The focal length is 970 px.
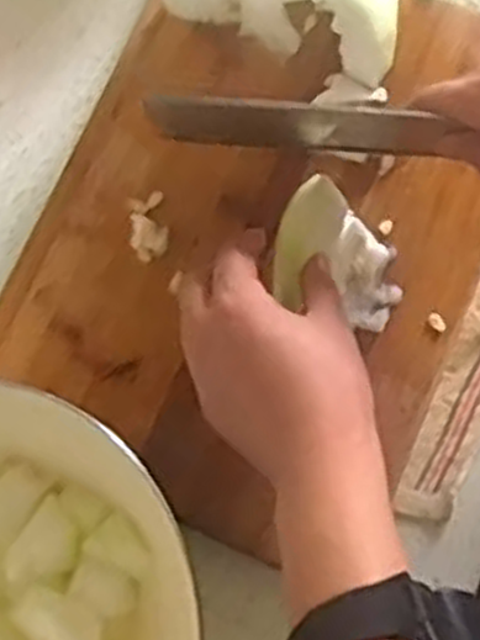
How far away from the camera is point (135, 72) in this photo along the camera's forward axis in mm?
646

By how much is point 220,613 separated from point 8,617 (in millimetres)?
126

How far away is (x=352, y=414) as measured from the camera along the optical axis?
1.553ft

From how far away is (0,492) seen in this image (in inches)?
23.71

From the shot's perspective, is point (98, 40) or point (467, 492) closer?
point (467, 492)

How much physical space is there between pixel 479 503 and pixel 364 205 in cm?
19.7

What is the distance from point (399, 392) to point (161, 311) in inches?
6.16

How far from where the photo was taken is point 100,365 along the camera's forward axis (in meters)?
0.613

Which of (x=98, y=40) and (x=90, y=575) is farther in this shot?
(x=98, y=40)

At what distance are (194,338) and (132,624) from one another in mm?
201

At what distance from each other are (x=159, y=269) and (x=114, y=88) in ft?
0.437

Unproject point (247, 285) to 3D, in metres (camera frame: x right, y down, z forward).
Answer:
(0.004, -0.018, 0.502)

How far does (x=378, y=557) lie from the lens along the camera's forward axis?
1.368 feet

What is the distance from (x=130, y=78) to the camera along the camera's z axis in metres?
0.647

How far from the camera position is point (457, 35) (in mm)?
617

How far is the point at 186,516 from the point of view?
60.1cm

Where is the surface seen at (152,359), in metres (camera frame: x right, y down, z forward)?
(-0.055, 0.023, 0.619)

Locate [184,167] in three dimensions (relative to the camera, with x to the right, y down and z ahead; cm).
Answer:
(-3.7, -10.1, 63.3)

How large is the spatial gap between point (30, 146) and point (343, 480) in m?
0.344

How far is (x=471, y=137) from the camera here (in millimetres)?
495
